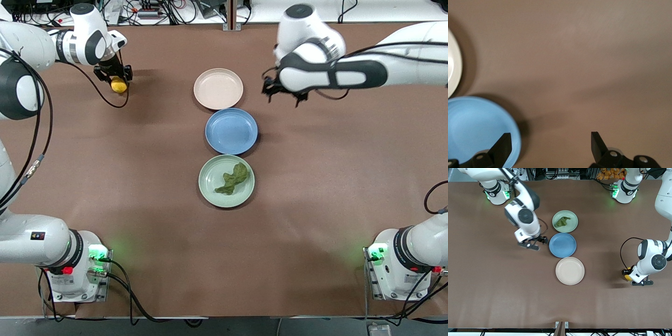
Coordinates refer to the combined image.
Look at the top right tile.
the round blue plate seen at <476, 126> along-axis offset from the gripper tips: 120 millimetres
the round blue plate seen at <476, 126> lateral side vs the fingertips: Left
